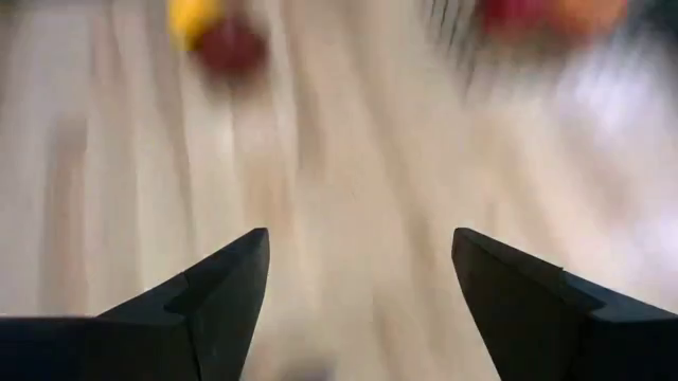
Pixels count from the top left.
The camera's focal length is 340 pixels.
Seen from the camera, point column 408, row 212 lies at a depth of 30.9 centimetres.
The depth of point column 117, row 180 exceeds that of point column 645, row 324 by 25.7 centimetres.
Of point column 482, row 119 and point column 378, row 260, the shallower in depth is point column 378, row 260.
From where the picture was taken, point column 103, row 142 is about 31.8 centimetres away.
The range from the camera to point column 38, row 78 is 33.9 centimetres.
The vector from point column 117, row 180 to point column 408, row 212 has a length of 26.1 centimetres.
